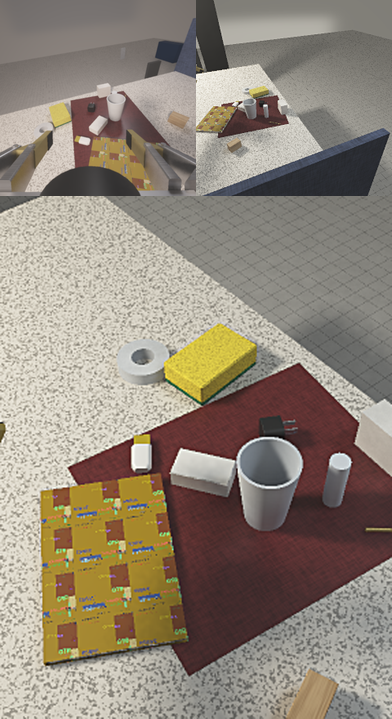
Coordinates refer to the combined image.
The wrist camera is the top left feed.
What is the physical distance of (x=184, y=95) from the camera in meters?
0.580

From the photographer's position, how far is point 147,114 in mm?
483

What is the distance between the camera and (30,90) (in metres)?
2.074

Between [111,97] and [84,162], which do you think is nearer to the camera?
[84,162]

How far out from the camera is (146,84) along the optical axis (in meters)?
0.680

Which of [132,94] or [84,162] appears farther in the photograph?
[132,94]

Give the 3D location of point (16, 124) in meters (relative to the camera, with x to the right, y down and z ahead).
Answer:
(-0.358, 0.117, 0.460)

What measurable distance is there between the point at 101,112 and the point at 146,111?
194 millimetres

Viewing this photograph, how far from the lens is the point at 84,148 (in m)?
0.364

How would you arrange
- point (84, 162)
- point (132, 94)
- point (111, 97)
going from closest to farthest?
point (84, 162) < point (111, 97) < point (132, 94)

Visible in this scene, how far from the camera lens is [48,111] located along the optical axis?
0.521m

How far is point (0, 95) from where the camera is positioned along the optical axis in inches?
78.09

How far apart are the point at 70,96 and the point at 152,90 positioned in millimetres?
1450

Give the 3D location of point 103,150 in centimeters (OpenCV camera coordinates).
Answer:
(1.5, 16.4, 34.9)

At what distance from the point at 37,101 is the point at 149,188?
6.218 feet

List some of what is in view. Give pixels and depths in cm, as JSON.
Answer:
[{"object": "plug", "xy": [83, 140], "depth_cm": 37.3}, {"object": "sponge", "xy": [59, 114], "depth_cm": 44.8}, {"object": "block", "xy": [98, 125], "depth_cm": 41.2}, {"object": "cup", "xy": [115, 107], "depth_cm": 40.5}, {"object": "charger", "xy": [91, 107], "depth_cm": 48.8}]

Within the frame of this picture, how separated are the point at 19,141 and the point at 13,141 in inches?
1.10

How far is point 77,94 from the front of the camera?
6.228 feet
